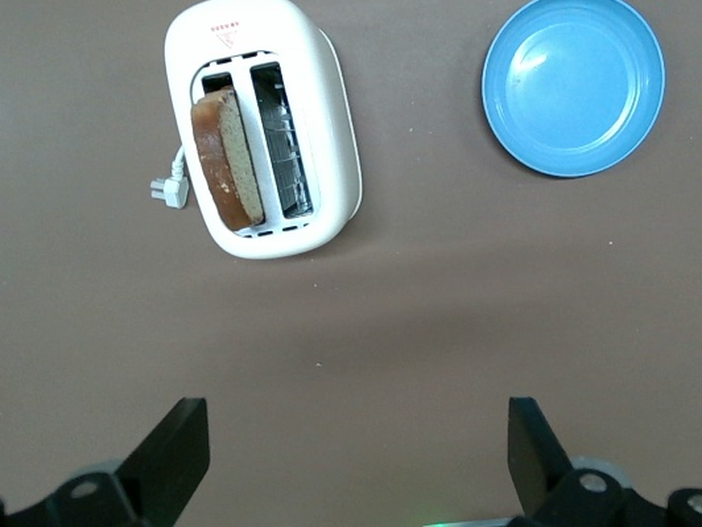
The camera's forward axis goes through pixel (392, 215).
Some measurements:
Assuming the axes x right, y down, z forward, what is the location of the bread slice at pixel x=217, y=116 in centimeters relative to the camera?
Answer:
[-12.5, -7.1, 36.5]
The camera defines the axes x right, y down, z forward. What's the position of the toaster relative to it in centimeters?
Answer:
[-11.4, -13.9, 41.3]
